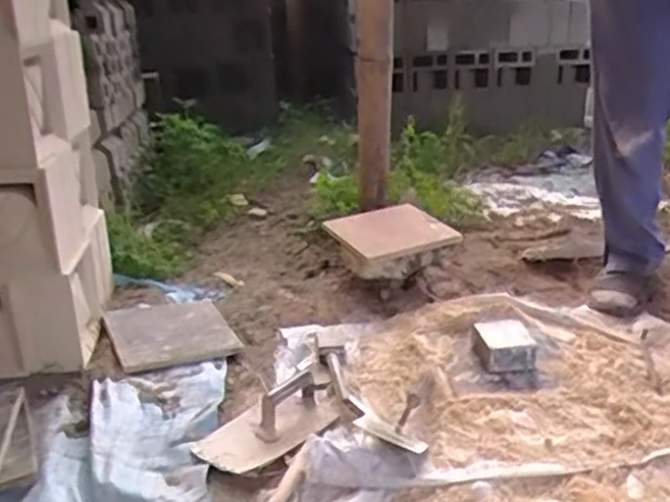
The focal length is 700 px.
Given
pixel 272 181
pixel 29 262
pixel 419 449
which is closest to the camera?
pixel 419 449

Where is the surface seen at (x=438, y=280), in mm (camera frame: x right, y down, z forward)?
(242, 70, 1634)

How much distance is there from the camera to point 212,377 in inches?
49.83

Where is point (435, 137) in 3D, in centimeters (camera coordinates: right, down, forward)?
(35.6, -40.3, 248.0)

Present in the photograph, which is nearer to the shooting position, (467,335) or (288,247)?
(467,335)

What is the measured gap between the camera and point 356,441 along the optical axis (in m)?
1.111

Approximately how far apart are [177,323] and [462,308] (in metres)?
0.588

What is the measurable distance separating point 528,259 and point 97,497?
116.5 cm

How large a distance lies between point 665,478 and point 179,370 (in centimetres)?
81.5

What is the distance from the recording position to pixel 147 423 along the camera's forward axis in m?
1.134

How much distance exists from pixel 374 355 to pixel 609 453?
46.4 centimetres

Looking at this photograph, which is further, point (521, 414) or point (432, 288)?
point (432, 288)

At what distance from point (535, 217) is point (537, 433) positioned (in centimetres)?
110.3

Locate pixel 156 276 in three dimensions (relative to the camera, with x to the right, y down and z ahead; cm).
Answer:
(-42.2, 5.9, 164.9)

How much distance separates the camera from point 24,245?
115.6 centimetres

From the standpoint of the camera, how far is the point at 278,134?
2.929 m

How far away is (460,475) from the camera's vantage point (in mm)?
1021

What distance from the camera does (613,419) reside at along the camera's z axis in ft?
3.694

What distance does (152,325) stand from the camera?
1408 millimetres

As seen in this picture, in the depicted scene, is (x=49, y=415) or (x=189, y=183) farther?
(x=189, y=183)

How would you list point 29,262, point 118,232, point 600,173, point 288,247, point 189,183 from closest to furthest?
point 29,262 → point 600,173 → point 118,232 → point 288,247 → point 189,183

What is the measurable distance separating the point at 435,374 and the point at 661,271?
0.771 meters

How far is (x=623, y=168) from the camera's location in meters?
1.453
